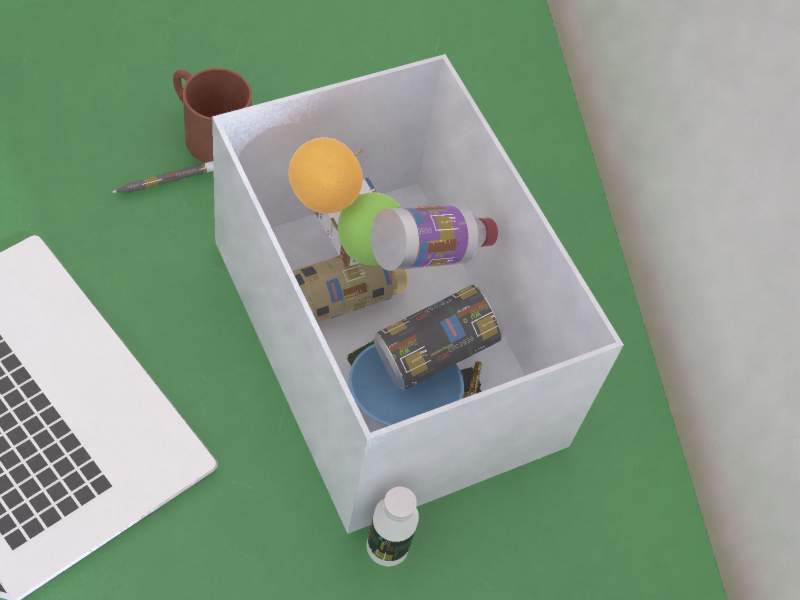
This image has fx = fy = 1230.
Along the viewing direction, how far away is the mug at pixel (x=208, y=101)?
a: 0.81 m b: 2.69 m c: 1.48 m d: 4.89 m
c

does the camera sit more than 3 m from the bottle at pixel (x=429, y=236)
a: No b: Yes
a

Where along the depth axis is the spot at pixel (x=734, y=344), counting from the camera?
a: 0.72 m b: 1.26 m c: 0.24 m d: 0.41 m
b

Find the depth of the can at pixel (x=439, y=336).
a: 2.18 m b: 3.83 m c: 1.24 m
c

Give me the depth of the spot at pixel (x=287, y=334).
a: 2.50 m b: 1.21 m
b

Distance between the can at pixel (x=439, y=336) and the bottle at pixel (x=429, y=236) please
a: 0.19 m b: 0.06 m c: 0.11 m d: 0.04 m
c

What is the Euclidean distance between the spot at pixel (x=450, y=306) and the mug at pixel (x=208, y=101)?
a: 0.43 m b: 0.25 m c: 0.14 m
a

